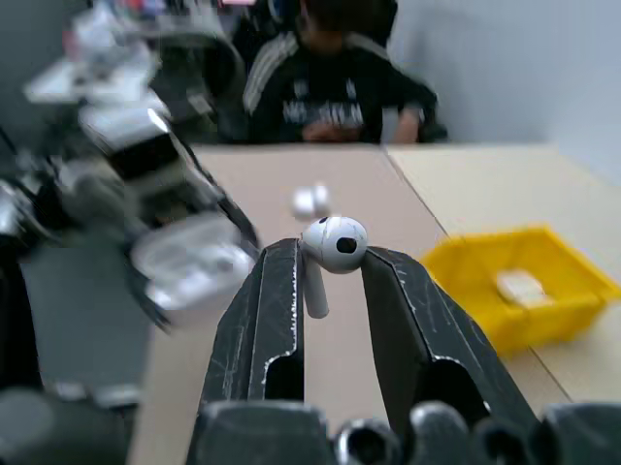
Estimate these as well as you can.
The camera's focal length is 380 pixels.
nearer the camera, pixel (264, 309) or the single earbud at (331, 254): pixel (264, 309)
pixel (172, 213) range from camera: 9.5 inches
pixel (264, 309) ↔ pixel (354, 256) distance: 1.3 inches
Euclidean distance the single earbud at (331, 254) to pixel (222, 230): 4.7 inches
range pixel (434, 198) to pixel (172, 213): 18.5 inches
